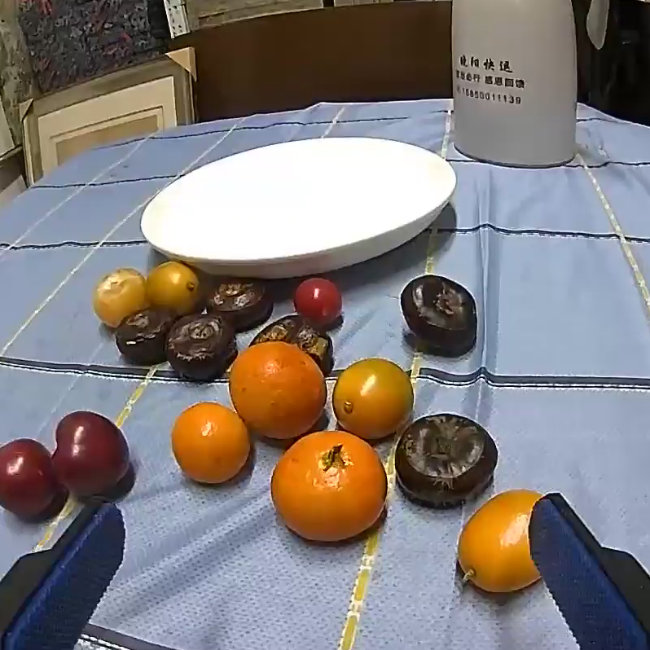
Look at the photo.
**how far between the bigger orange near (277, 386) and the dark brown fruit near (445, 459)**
0.077m

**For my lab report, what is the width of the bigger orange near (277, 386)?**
Best guess: 0.043m.

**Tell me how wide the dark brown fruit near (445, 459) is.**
Best guess: 0.042m.

